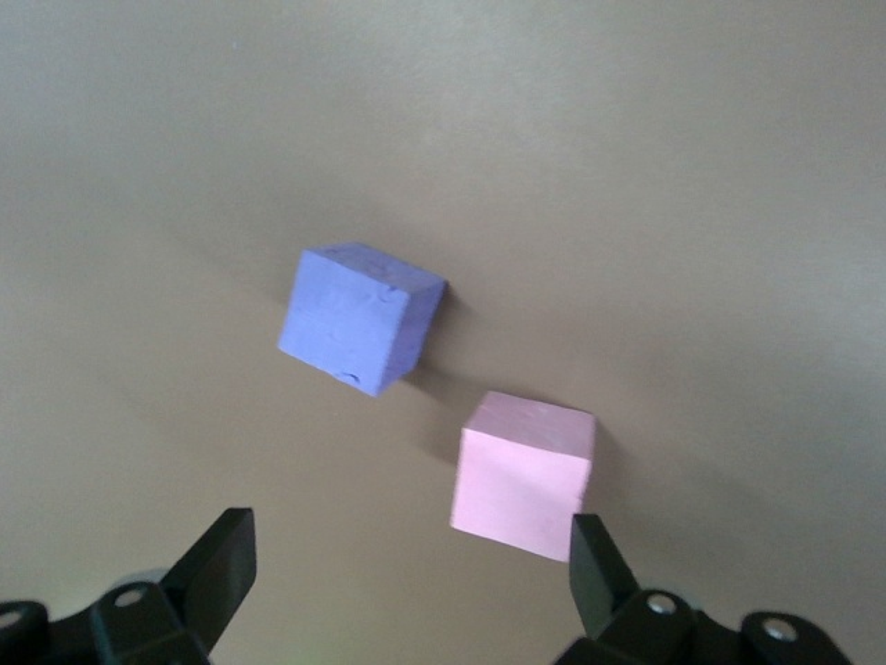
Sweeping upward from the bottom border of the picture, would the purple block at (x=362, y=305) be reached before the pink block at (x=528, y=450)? no
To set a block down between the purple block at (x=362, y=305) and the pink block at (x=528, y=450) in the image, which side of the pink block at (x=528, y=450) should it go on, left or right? left
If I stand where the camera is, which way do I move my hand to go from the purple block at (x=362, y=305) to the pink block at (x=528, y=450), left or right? right
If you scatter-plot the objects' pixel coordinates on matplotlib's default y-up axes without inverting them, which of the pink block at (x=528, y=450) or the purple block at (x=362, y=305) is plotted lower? the purple block
